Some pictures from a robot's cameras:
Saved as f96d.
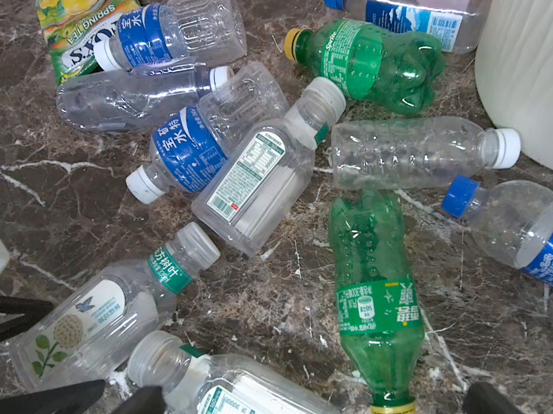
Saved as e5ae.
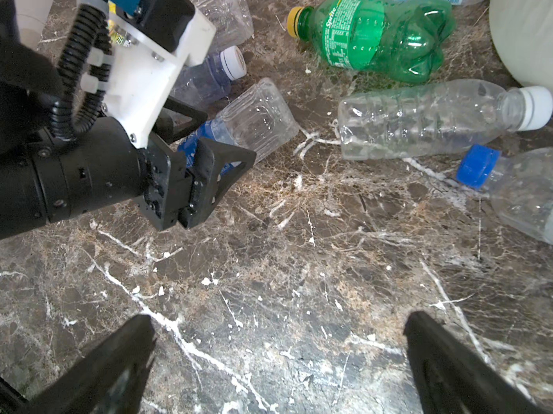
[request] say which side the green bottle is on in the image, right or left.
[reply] right
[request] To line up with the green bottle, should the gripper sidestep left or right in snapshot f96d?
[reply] right
